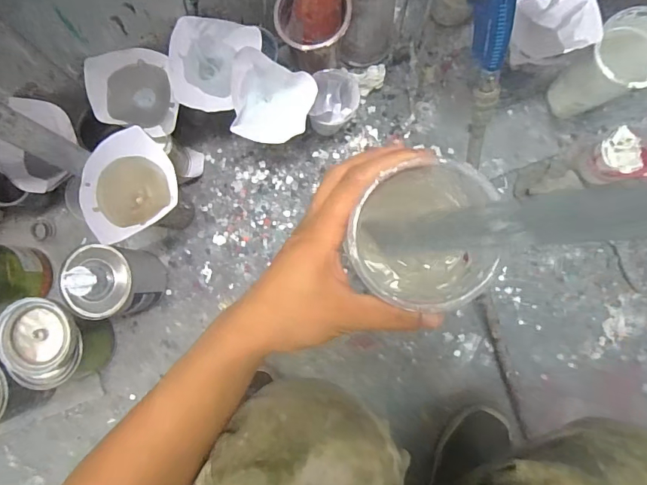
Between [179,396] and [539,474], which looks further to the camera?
[539,474]

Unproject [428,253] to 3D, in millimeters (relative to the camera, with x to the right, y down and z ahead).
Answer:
(71, 9, 319)

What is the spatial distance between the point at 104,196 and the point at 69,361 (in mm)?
223

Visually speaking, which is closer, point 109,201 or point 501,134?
point 109,201

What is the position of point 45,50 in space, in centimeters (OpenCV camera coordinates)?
(-32.9, -22.6, 48.8)

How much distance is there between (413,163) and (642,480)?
0.247 m

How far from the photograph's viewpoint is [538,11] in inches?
22.58

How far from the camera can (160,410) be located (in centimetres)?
28.4

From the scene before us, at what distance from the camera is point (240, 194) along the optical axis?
69.6 centimetres

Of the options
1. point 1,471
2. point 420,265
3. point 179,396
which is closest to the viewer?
point 179,396

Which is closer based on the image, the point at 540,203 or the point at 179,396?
the point at 540,203

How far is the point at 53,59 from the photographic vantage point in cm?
50.5

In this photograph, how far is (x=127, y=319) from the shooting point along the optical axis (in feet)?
2.185

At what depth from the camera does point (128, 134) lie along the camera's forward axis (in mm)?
499

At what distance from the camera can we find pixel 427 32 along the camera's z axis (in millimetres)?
713

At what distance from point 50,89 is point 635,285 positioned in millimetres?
878

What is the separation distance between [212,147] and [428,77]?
351 millimetres

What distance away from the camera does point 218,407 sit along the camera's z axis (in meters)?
0.295

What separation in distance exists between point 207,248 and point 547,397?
56.2 cm

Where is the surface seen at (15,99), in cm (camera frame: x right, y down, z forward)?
(-40.6, -18.9, 53.5)

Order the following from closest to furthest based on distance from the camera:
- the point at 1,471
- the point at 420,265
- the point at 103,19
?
the point at 420,265, the point at 103,19, the point at 1,471

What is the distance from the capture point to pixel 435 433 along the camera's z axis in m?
0.683

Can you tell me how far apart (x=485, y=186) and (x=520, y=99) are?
0.499m
